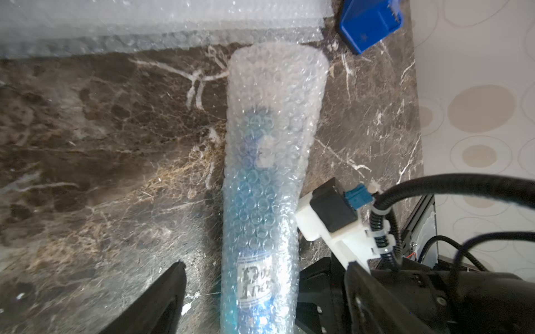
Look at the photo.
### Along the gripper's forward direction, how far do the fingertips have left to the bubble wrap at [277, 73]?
3.4 inches

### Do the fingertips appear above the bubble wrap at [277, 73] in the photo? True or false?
False

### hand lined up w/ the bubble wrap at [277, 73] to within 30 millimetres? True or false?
False

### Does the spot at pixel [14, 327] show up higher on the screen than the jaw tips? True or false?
False

